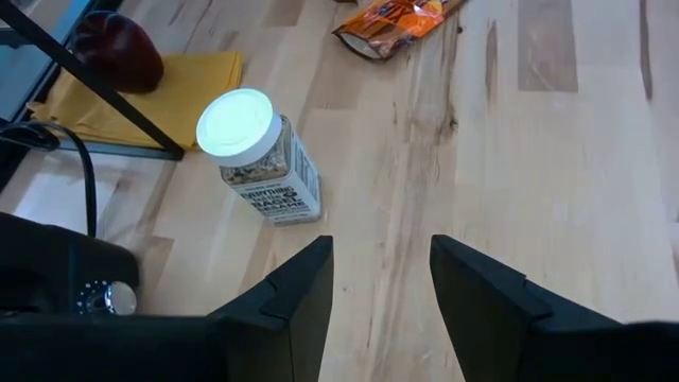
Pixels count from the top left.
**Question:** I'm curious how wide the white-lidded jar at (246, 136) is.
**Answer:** My estimate is 5.1 centimeters.

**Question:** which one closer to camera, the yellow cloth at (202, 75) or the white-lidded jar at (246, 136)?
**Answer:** The white-lidded jar is nearer the lens.

